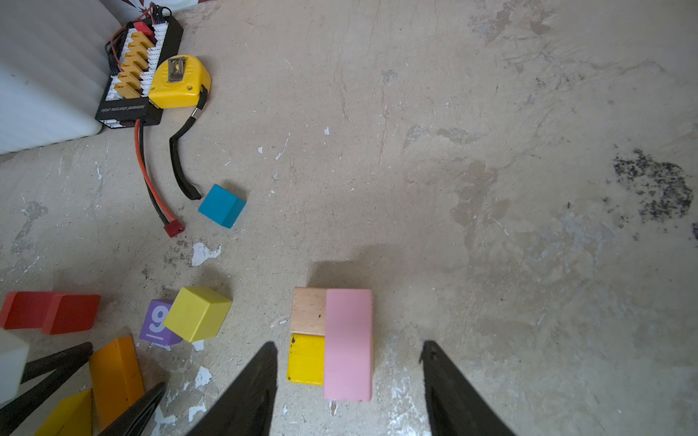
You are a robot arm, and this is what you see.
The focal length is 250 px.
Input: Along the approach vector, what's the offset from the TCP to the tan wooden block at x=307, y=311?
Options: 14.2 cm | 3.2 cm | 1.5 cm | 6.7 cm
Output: 6.7 cm
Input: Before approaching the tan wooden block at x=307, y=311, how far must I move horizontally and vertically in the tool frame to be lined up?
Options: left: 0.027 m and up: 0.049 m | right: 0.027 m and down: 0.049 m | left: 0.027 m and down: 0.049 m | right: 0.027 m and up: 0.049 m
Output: left: 0.027 m and down: 0.049 m
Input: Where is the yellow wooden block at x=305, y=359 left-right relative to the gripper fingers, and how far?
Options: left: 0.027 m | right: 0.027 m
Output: left: 0.027 m
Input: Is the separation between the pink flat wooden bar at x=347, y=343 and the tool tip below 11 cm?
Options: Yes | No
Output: Yes
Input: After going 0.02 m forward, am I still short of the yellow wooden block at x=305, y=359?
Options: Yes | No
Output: Yes
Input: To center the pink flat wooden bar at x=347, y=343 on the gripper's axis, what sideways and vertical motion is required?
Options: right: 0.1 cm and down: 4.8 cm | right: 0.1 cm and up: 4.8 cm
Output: right: 0.1 cm and down: 4.8 cm
